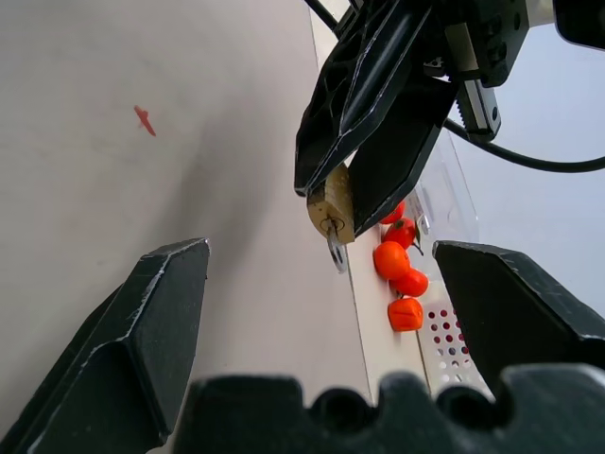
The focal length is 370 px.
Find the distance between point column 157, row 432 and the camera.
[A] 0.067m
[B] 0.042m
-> A
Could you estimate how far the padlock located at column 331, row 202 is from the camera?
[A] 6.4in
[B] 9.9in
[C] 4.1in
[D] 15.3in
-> C
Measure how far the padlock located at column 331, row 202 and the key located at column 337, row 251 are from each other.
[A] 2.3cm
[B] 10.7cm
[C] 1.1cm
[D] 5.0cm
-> A
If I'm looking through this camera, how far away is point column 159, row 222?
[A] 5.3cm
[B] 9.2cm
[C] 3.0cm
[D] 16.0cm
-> D
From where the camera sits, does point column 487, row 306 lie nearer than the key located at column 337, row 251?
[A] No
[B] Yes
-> B
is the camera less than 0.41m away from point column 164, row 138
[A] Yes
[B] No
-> A
